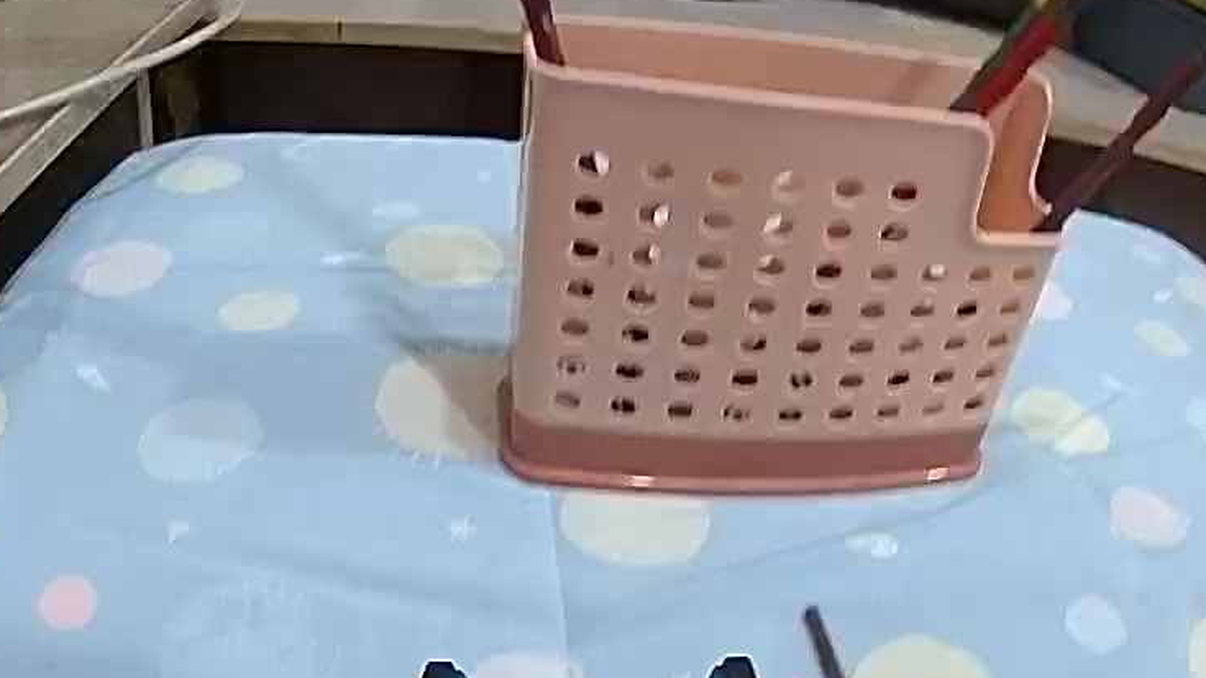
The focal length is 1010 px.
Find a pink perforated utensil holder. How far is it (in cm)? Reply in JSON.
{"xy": [760, 279], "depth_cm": 30.4}
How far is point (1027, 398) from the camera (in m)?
0.421
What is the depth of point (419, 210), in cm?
49.5
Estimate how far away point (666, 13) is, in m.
0.701
